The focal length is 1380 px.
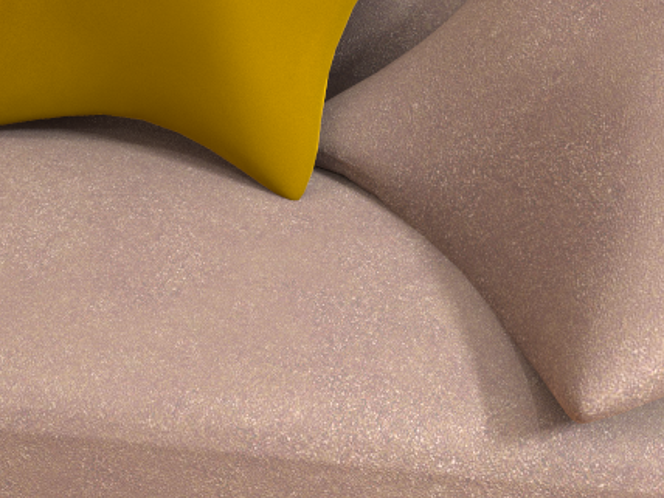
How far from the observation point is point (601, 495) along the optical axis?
3.75ft

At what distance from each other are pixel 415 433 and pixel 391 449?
2 centimetres

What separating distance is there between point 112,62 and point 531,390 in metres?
0.65

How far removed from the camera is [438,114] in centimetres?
142

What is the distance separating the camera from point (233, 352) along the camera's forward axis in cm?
122

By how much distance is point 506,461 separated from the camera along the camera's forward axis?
114cm

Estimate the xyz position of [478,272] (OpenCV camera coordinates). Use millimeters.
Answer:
(139, 22, 1321)

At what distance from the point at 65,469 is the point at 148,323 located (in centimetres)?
15

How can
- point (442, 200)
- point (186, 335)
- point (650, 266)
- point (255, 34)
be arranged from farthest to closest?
point (255, 34) > point (442, 200) > point (186, 335) > point (650, 266)

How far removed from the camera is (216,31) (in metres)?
1.47

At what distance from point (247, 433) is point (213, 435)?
29 millimetres

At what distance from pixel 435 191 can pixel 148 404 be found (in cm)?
39

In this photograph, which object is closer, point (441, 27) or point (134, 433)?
point (134, 433)

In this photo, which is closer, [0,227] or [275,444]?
[275,444]

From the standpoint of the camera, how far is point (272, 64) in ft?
4.84

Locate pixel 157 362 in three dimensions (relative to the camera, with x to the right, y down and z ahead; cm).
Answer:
(-15, 10, 120)

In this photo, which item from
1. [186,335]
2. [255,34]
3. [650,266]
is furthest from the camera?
[255,34]

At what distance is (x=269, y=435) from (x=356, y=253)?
276 mm

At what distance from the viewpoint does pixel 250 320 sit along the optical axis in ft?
4.13

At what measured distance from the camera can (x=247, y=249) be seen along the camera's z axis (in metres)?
1.37

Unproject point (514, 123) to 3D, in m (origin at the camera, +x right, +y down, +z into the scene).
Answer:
(0.17, -0.12, 1.31)

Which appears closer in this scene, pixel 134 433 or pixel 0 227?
pixel 134 433

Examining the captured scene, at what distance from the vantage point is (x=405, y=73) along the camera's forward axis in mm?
1500
